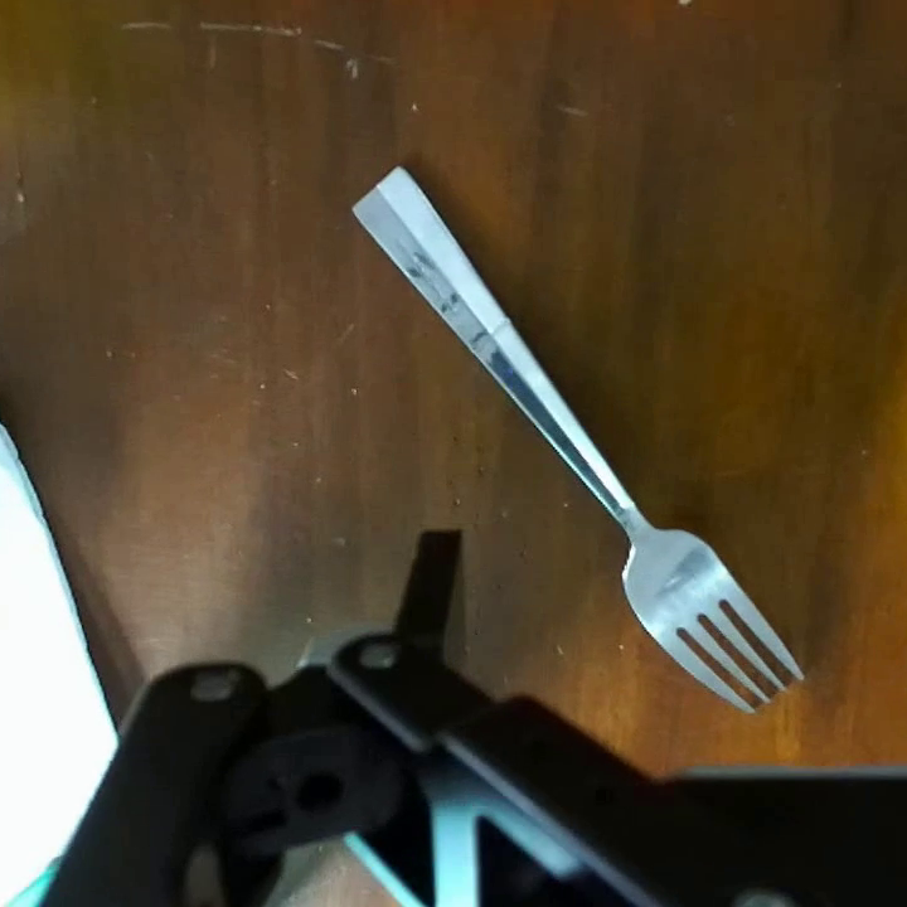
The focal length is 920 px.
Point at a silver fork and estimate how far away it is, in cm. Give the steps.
Location: (680, 583)
Edge pixels: (374, 189), (765, 702)
Span in pixels = sqrt((765 - 374)**2 + (702 - 189)**2) = 645 px
Physical span ~ 18.5 cm
Depth = focal length * physical span / span in pixels = 920 * 18.5 / 645 = 26.4 cm
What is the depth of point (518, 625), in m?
0.274
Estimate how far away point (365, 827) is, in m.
0.115
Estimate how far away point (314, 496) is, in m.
0.272
